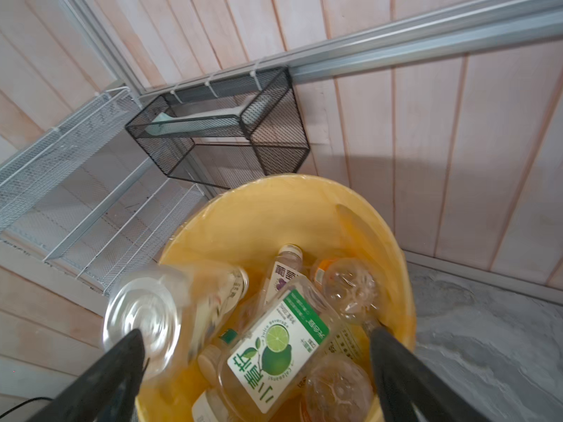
Input: What planar nudge makes the fingers point straight at the lime-label bottle @ x=278, y=351 in centimeters?
Output: Roughly 2.3 cm to the right and 12.7 cm down.
Input: How far are the pincers' tips from the bin @ x=264, y=219 in centimeters?
Output: Approximately 25.5 cm.
